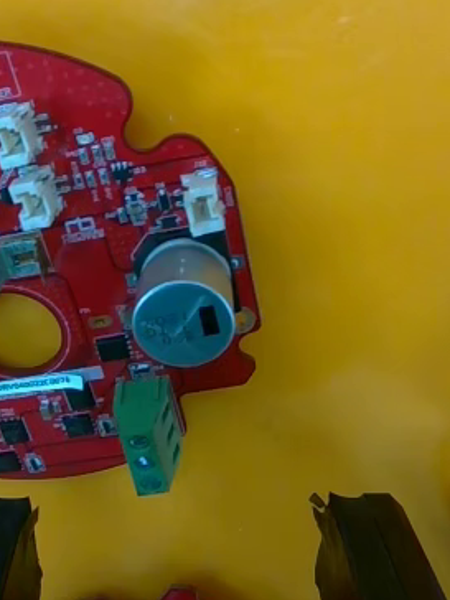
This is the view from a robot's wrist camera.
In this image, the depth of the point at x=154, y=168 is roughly 10 cm.
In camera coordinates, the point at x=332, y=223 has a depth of 12 cm.
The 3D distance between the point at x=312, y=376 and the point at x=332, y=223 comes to 3 cm.
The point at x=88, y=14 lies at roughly 10 cm from the camera.
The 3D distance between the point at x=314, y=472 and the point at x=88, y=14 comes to 10 cm.
